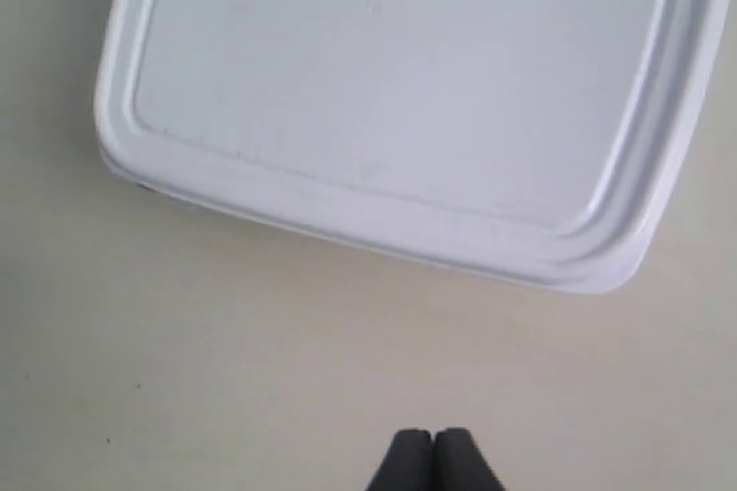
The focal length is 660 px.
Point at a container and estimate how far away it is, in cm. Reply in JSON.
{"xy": [402, 120], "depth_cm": 20.7}
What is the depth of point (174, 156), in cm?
22.3
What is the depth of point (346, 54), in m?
0.21
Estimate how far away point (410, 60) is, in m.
0.21
